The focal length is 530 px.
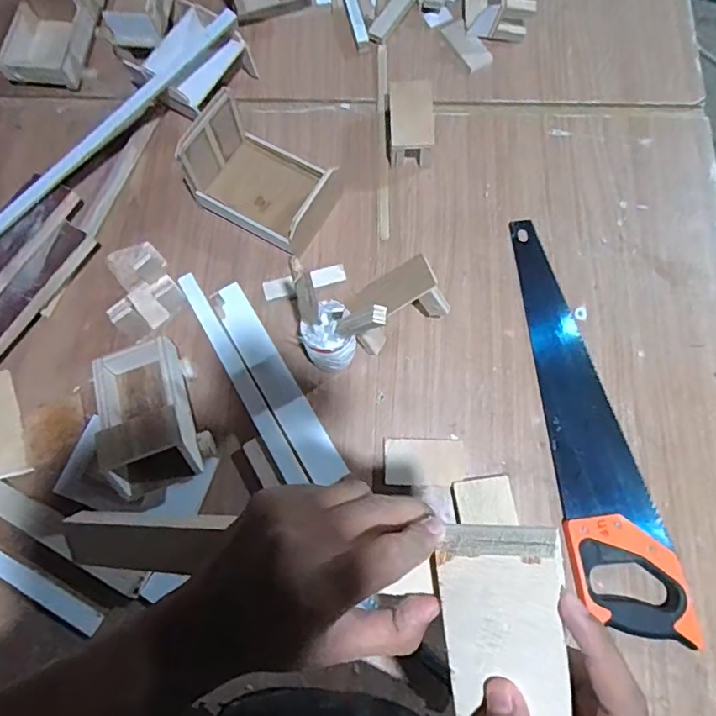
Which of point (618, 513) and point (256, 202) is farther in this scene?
point (256, 202)

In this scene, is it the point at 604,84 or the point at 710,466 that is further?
the point at 604,84

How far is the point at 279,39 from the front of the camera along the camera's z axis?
0.83 meters

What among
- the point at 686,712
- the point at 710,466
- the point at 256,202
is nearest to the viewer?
the point at 686,712

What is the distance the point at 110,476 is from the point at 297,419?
21.5 centimetres

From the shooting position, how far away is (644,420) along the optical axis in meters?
0.64

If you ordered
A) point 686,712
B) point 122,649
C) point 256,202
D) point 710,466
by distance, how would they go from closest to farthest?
point 122,649 → point 686,712 → point 710,466 → point 256,202

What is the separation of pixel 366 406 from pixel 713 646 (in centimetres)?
46.2

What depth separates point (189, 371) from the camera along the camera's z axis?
26.13 inches

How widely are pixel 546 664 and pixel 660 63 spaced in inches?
33.94

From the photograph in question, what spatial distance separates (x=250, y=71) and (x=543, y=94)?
1.434 feet

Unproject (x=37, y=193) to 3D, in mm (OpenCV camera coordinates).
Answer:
(-428, -219, 705)

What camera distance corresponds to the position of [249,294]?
0.71 metres

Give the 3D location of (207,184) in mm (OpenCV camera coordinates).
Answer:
(-205, -237, 723)

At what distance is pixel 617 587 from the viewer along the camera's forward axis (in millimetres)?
594

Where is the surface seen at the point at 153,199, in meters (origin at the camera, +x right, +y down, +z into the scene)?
(-0.291, -0.226, 0.752)

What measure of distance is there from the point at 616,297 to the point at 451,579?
0.55m

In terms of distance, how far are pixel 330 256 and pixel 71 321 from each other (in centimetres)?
35.4

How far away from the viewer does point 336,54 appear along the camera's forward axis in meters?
0.81

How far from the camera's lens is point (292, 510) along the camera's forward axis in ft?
0.88

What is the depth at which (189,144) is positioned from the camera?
2.132 feet

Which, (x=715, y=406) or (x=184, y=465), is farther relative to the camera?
(x=715, y=406)

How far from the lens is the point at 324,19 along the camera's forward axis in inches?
32.15
